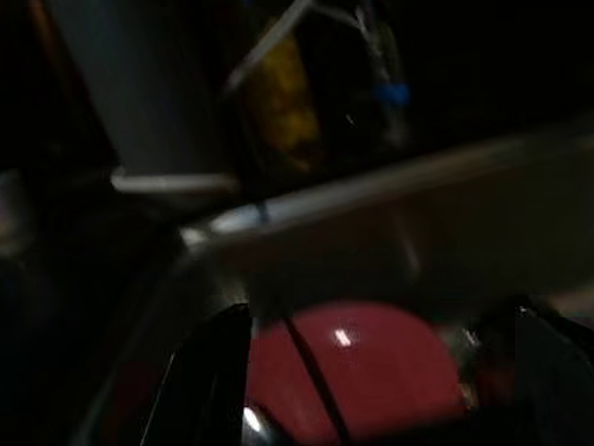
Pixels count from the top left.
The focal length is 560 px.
[request] How far do you reckon the pink bowl at column 346, row 367 is from point column 24, row 222 (inches)? Round it.
[reply] Roughly 16 inches in a straight line.
[request] Say which is more distant from the camera: the pink bowl at column 346, row 367 or point column 104, row 434.
[reply] The pink bowl at column 346, row 367 is farther.
[request] From the camera, how far is point column 24, row 222 (inches)? Round it.
[reply] 26 inches or so.
[request] I need to know if point column 179, row 74 is closer than 40 inches to the camera. Yes or no?
[reply] yes
[request] I'd like the distance from the camera to point column 125, row 63. I need it in inches. Round it.
[reply] Somewhere near 21 inches.
